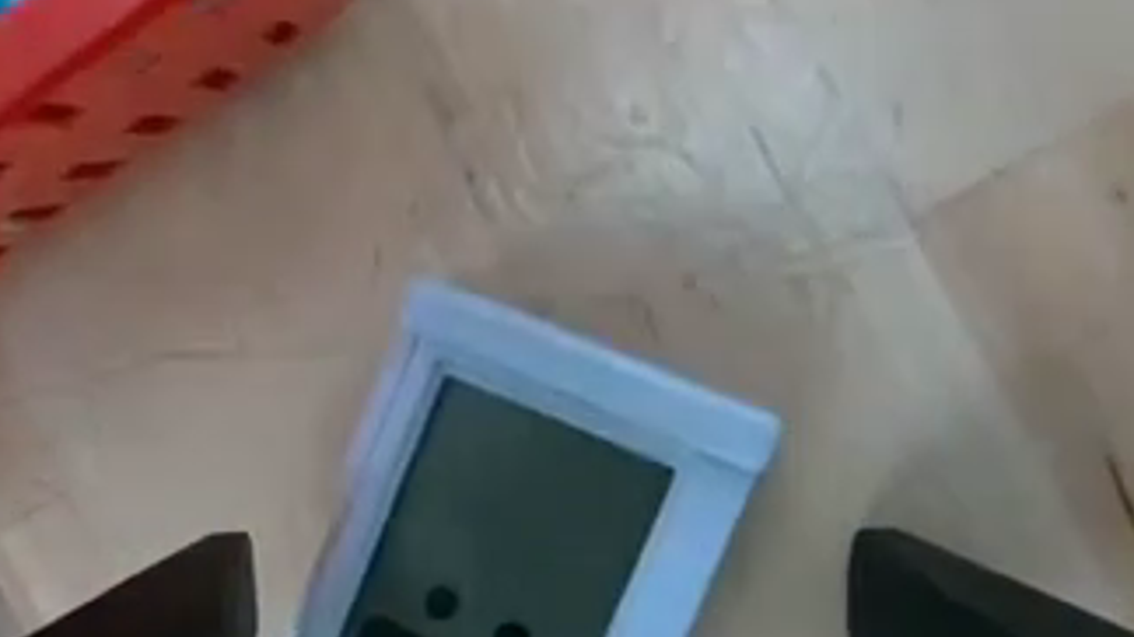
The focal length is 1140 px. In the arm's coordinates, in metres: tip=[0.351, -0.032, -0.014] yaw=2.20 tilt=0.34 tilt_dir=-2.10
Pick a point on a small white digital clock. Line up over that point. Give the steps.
Small white digital clock: at (498, 635)
Spot straight below the gripper: (559, 572)
Offset right in the picture: about -0.004 m
Offset up in the picture: about 0.000 m
Picture right, in the arm's axes = (cos(yaw), sin(yaw)) = (cos(2.20), sin(2.20)) = (-0.589, 0.808)
Picture up, in the arm's axes = (-sin(yaw), cos(yaw)) = (-0.808, -0.589)
Move = offset right * picture right + offset up * picture up = -0.004 * (-0.589, 0.808) + 0.000 * (-0.808, -0.589) = (0.002, -0.003) m
New position = tip + move = (0.351, -0.032) + (0.002, -0.003) = (0.353, -0.035) m
Length of the move = sqrt(0.002^2 + (-0.003)^2) = 0.004 m
Already lined up (within 0.02 m)? 0.004 < 0.02, so yes
